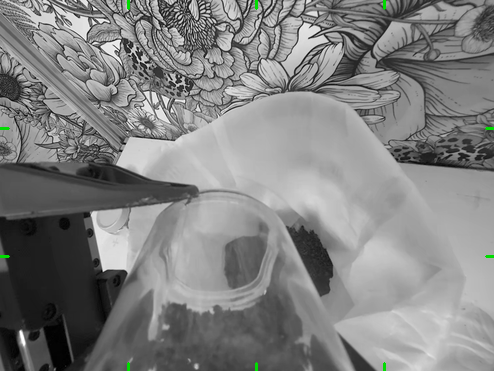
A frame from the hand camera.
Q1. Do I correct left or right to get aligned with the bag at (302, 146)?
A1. right

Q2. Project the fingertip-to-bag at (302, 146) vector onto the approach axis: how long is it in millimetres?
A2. 212 millimeters

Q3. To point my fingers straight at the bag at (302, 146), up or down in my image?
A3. up

